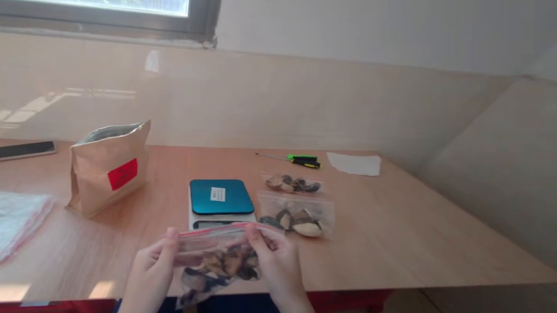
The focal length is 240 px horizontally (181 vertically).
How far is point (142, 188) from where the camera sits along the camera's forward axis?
507 millimetres

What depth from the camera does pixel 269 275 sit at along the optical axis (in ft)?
0.99

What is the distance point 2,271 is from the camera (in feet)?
0.88

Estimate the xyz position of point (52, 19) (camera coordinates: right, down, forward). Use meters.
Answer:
(-0.479, -0.401, 0.398)

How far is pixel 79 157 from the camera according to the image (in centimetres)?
30.0

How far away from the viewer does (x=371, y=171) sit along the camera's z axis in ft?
2.75

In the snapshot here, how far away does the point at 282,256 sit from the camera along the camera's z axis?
1.036 ft

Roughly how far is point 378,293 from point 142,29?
1431mm

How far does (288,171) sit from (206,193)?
0.28 meters

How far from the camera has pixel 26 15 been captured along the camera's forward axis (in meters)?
0.38

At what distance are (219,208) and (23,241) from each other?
13.55 inches

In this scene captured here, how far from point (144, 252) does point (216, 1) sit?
0.65 m

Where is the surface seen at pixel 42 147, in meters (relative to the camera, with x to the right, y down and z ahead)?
(-0.632, -0.030, 0.513)

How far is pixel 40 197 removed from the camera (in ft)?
1.26

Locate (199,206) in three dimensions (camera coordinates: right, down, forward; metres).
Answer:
(-0.159, 0.137, 0.476)

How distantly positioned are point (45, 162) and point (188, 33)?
55.4 cm

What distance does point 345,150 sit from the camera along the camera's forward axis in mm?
881
